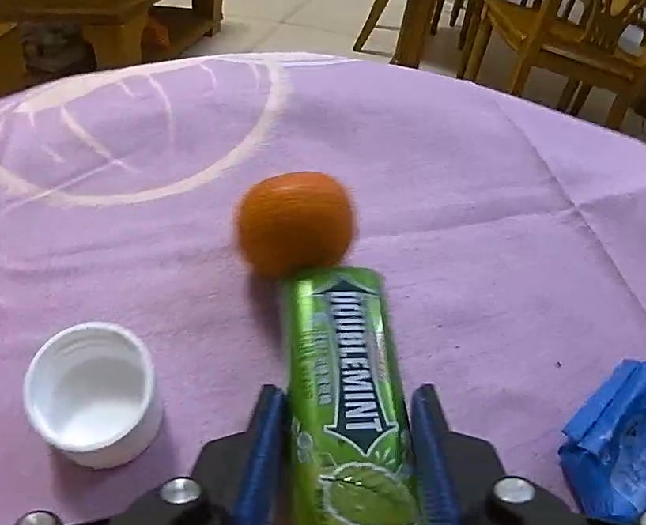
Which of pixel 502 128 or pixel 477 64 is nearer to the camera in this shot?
pixel 502 128

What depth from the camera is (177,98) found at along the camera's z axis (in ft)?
0.692

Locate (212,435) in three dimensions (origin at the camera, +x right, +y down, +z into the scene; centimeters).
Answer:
(-2.9, 4.5, 11.9)

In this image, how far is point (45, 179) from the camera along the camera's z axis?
172mm

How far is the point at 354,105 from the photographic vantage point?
0.220 m

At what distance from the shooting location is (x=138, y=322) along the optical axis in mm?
138

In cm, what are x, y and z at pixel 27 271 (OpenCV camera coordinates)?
(-10.1, 0.2, 14.4)

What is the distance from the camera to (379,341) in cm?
11.8

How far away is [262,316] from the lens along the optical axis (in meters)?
0.145

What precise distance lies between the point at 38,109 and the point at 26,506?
0.600 feet

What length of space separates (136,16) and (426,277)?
156.1 cm

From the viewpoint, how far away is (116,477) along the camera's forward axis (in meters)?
0.108

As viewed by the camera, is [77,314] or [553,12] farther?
[553,12]

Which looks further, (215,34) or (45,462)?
(215,34)

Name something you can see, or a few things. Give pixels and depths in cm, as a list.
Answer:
- table (519, 229): 18.1 cm
- orange (295, 221): 13.4 cm
- green gum pack (353, 411): 10.5 cm

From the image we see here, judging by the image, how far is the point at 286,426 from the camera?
0.361ft

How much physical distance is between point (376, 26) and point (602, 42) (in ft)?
4.123

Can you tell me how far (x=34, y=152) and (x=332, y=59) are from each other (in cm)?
15.7
